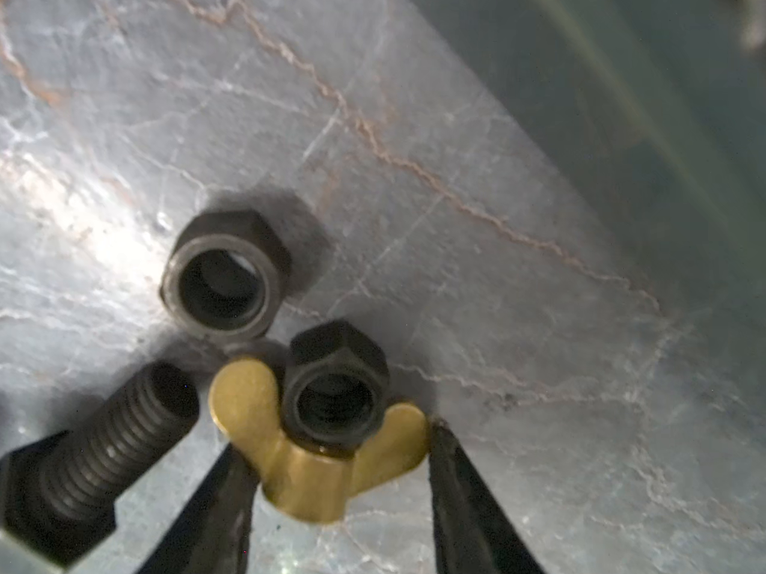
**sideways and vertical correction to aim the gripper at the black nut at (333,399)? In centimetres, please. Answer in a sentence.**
Slide 0.4 cm left and 1.8 cm up.

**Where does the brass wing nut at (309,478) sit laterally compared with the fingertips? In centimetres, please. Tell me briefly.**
About 0.9 cm left, I think.

